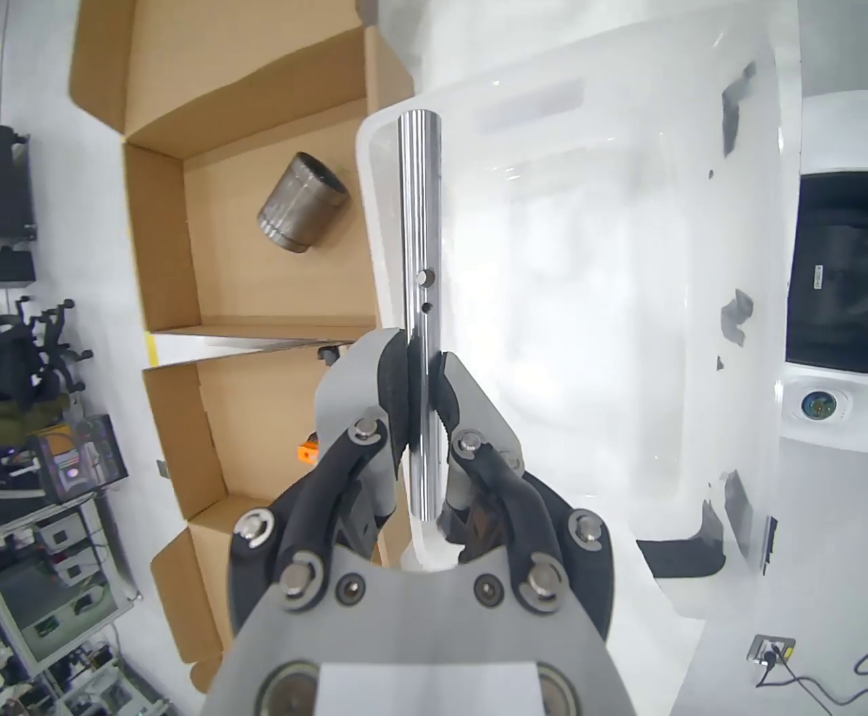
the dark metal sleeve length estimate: 8.3 cm.
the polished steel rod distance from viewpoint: 11.9 cm.
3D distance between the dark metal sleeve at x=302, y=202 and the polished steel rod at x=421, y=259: 20.2 cm.
